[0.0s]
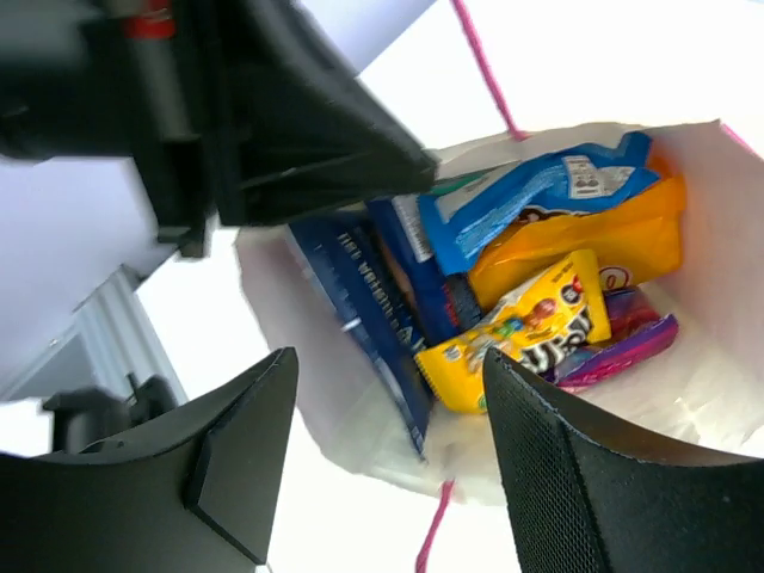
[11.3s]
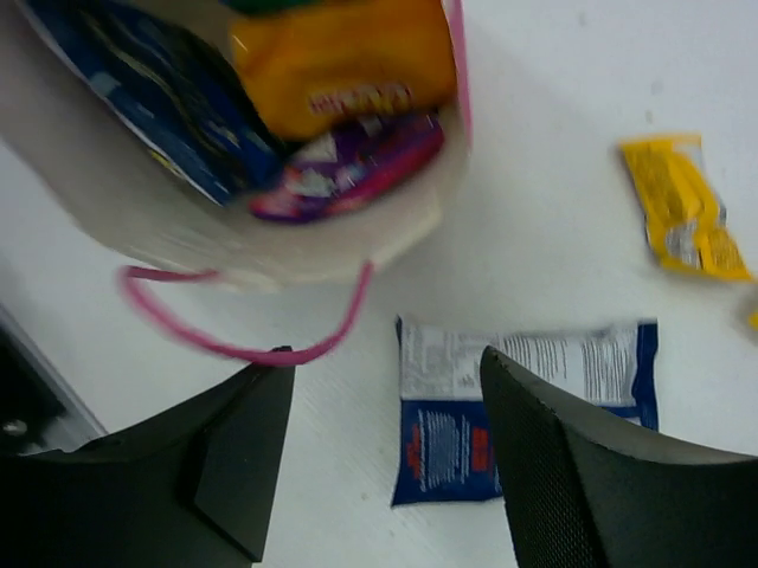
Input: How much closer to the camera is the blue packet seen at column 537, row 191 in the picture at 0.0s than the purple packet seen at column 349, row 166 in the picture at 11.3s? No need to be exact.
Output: 42 millimetres
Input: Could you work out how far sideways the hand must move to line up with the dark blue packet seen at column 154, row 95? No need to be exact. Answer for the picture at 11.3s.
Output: left 130 millimetres
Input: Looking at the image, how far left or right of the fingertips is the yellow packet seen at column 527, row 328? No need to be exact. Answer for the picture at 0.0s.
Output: right 79 millimetres
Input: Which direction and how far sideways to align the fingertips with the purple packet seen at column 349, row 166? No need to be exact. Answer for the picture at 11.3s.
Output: left 24 millimetres
